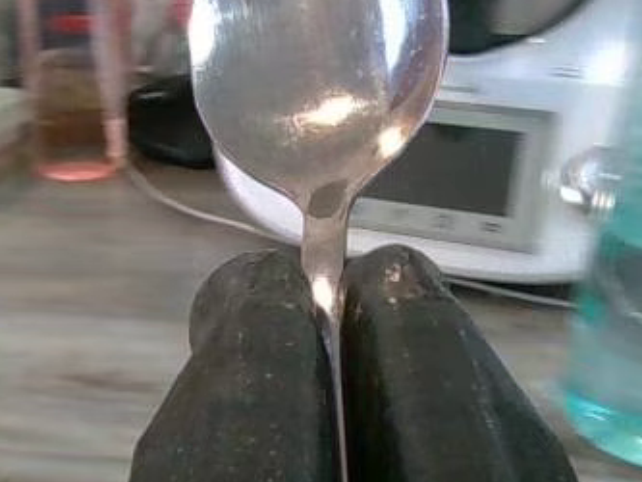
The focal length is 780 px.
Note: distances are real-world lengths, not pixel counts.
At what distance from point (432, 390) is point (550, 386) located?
29.2 centimetres

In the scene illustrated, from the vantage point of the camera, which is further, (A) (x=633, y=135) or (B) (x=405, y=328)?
(A) (x=633, y=135)

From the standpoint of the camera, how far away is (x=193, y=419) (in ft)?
0.21

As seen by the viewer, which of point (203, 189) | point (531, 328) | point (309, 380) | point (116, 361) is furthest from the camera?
point (203, 189)

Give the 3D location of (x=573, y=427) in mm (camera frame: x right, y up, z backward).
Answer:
(98, -72, -310)

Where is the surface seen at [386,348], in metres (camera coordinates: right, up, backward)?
(0.006, -0.010, -0.074)

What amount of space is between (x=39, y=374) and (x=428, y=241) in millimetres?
205

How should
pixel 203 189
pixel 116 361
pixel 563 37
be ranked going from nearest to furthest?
pixel 116 361
pixel 563 37
pixel 203 189

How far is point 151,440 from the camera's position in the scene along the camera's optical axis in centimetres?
6.5

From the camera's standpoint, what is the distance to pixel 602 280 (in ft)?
0.94

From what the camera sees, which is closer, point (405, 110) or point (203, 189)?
point (405, 110)

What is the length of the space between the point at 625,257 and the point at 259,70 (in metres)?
0.20

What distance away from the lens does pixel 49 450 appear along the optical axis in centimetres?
27.4

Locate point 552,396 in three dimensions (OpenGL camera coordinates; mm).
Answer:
(96, -65, -334)

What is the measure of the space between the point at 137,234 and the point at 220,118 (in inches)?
14.91

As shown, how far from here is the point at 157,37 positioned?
0.62 meters

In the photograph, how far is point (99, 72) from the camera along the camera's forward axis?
0.57m

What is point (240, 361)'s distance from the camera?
0.225ft

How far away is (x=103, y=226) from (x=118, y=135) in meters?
0.12

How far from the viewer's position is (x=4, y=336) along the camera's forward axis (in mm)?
349

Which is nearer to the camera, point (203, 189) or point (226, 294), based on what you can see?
point (226, 294)

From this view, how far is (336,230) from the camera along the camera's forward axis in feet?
0.37

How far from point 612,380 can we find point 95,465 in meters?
0.19
